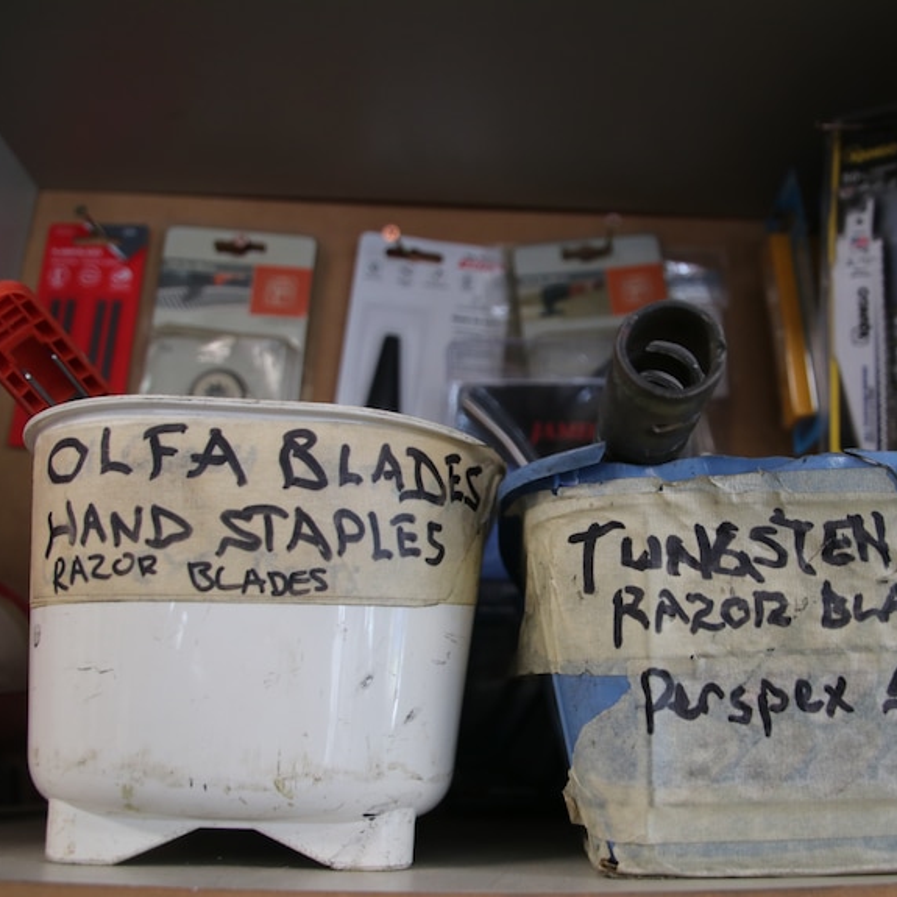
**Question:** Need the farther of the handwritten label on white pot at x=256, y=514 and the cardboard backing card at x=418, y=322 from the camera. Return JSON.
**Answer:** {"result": "cardboard backing card"}

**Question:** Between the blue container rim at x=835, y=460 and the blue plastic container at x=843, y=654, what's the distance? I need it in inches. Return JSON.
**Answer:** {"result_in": 1.9}

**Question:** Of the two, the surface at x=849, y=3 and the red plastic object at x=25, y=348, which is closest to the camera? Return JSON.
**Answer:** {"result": "red plastic object at x=25, y=348"}

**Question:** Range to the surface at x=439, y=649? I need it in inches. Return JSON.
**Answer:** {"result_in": 11.8}

